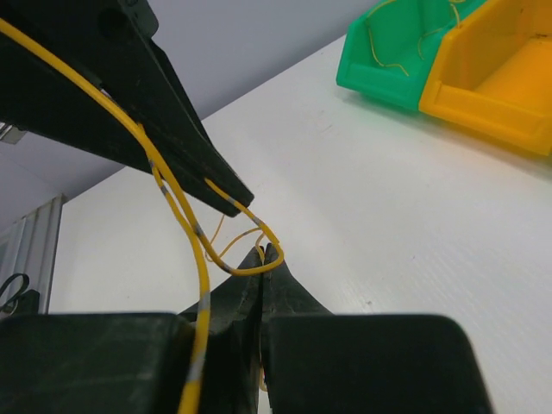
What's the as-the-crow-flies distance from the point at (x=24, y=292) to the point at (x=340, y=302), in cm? About 37.2 centimetres.
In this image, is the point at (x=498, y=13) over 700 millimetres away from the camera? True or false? False.
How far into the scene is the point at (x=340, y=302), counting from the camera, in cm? About 27.1 centimetres.
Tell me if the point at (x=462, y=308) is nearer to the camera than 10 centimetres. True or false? False.
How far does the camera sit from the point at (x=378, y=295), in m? About 0.263 metres.
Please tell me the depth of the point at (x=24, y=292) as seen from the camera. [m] About 0.398 metres.
